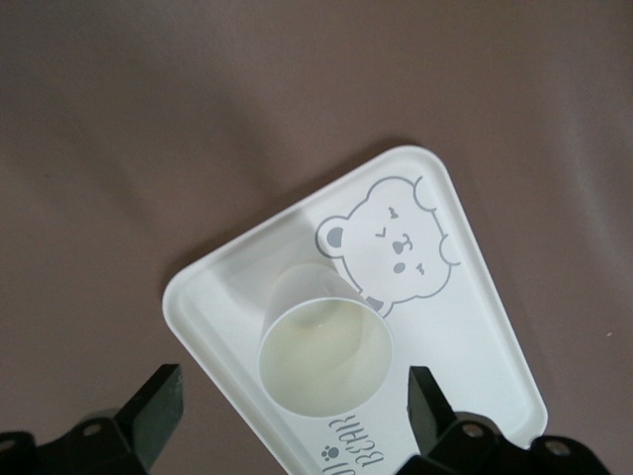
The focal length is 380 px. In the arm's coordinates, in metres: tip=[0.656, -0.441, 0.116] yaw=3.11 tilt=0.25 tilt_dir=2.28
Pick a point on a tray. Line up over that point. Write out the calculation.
Tray: pixel (388, 225)
Going straight down, the gripper lands at: (278, 289)
Offset right in the picture ≈ 0.082 m
Offset up in the picture ≈ 0.041 m
Picture right, in the arm's axes = (cos(yaw), sin(yaw)) = (cos(3.11), sin(3.11)) = (-1.000, 0.032)
Picture up, in the arm's axes = (-sin(yaw), cos(yaw)) = (-0.032, -1.000)
Move = offset right × picture right + offset up × picture up = 0.082 × (-1.000, 0.032) + 0.041 × (-0.032, -1.000) = (-0.083, -0.038) m
Target = tip + move = (0.656, -0.441) + (-0.083, -0.038) = (0.573, -0.479) m
Distance to move = √((-0.083)² + (-0.038)²) = 0.091 m
Already lined up (within 0.02 m)? 0.091 ≥ 0.02, so no
